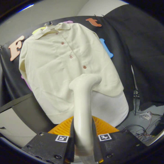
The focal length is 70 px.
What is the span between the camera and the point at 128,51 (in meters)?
0.73

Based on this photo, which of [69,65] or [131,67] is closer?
[69,65]

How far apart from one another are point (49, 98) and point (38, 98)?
0.178ft

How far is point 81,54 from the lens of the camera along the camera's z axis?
332 mm

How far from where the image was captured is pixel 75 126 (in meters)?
0.10

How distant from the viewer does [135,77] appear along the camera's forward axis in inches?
33.89

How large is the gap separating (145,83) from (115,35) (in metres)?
0.83

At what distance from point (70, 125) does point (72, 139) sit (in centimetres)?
3.7

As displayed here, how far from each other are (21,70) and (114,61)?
0.82m

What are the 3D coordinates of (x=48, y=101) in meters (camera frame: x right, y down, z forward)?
(-0.144, 0.094, 0.283)

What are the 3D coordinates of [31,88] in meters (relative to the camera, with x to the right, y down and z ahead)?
(-0.230, 0.030, 0.284)

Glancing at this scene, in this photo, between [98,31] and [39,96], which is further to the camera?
[98,31]

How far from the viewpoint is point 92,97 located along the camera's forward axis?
1.044 ft

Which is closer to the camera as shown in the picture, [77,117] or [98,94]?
[77,117]

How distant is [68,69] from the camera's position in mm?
317

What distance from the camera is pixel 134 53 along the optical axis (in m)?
0.68

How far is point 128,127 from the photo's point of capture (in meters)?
0.90

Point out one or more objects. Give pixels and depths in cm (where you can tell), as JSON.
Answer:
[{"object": "dark-topped bench", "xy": [11, 104]}, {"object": "garment steamer", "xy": [83, 107], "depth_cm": 11.9}, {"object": "shirt", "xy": [63, 66], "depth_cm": 31.5}, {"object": "grey floor", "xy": [134, 120], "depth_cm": 94.9}, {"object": "black cloth wall", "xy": [150, 59]}]
